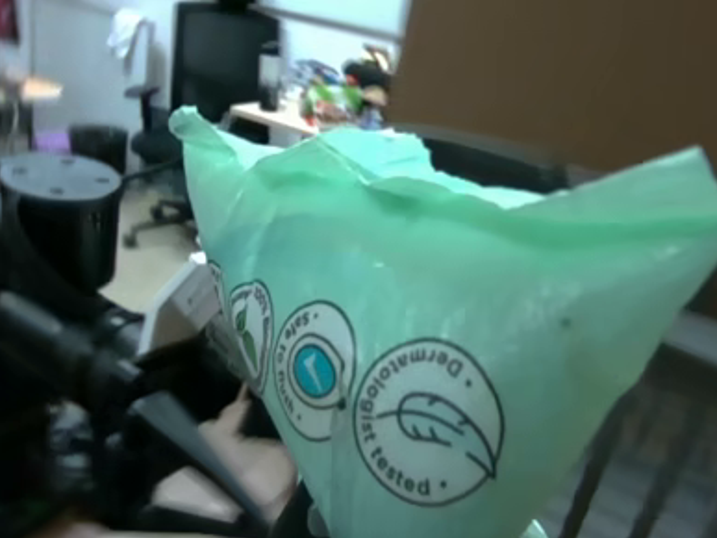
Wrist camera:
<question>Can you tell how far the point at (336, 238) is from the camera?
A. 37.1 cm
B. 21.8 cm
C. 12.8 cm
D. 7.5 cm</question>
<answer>D</answer>
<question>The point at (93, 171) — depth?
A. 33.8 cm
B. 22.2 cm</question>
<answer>A</answer>
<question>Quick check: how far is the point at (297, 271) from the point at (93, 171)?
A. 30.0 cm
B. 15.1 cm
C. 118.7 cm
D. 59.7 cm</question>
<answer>A</answer>
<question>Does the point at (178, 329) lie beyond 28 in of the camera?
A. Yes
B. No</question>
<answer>B</answer>
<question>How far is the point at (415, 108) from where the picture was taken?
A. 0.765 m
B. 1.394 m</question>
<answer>A</answer>
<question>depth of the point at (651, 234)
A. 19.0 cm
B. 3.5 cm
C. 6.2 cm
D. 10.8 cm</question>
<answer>C</answer>
